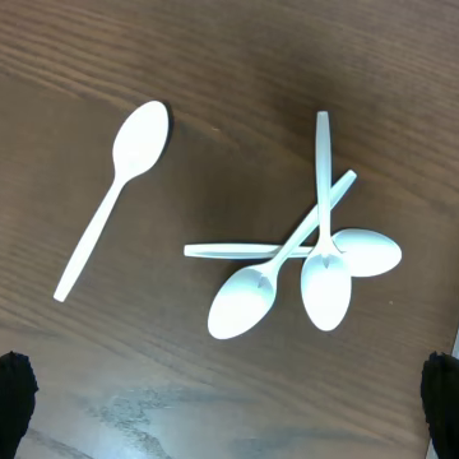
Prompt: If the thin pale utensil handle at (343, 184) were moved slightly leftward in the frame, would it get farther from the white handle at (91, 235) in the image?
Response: no

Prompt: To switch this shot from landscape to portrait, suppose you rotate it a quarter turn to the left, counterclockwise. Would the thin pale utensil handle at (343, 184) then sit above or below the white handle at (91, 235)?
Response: above

